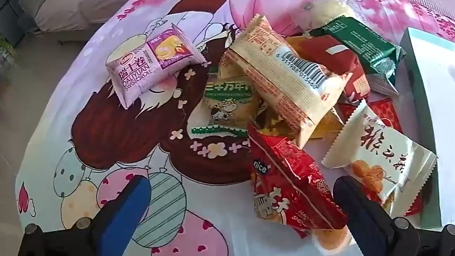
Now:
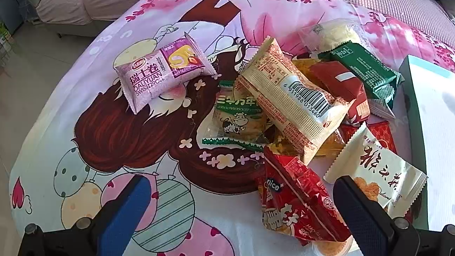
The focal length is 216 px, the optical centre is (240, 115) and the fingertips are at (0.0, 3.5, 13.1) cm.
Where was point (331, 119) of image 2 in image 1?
[328, 91]
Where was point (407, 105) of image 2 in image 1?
[411, 80]
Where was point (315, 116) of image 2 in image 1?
[312, 87]
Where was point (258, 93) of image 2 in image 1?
[248, 65]
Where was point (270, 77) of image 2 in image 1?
[261, 48]
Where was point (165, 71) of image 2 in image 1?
[152, 64]
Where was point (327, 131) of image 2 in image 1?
[325, 106]
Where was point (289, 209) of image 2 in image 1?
[278, 193]
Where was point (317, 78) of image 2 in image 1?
[309, 54]
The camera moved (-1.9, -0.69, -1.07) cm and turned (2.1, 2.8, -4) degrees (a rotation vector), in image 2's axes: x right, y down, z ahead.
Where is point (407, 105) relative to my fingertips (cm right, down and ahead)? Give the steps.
Same point in image 1: (411, 80)
Lens distortion: large, but it mostly cancels out here
With the camera's turn undone = (411, 80) rotated by (-2.1, -2.8, 4) degrees = (395, 100)
Shift in x = 395 - 407 = -12 px
Pixels from centre = 395 - 240 = 155 px
Depth = (focal length * move right - pixels from centre * move ahead) / shift = (216 * (-1.9) - 155 * (-1.07)) / (-12) = (-410.4 - (-165.85)) / (-12) = -244.55 / (-12) = 20.4 cm
Right of the camera ≈ 20.1 cm
Down from the camera ≈ -1.3 cm
Offset = (right, down, depth) - fingertips = (20.1, -1.3, 20.4) - (0.0, 3.5, 13.1) = (20.1, -4.8, 7.3) cm
If I closed now, would that point be between the fingertips? no
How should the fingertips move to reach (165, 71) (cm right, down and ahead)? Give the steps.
Same point in image 1: (152, 64)
Lens distortion: too large to triangulate
Estimated depth ≈ 22.0 cm
Right of the camera ≈ -8.1 cm
Down from the camera ≈ -4.7 cm
Offset = (right, down, depth) - fingertips = (-8.1, -4.7, 22.0) - (0.0, 3.5, 13.1) = (-8.1, -8.2, 8.9) cm
If I closed now, would that point be between the fingertips? no
